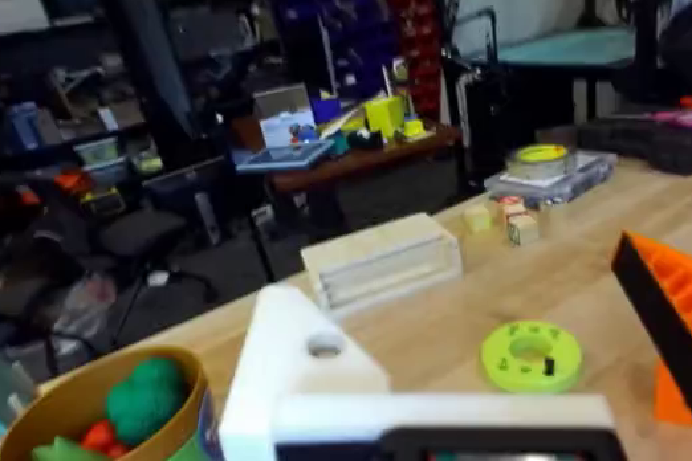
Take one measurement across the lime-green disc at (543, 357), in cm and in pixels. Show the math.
Real span ≈ 8.6 cm
Opposite edges: (481, 357), (581, 357)
Span in pixels = 581 - 481 = 100 px
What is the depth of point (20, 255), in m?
2.488
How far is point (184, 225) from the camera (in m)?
2.348
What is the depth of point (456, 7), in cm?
278.4
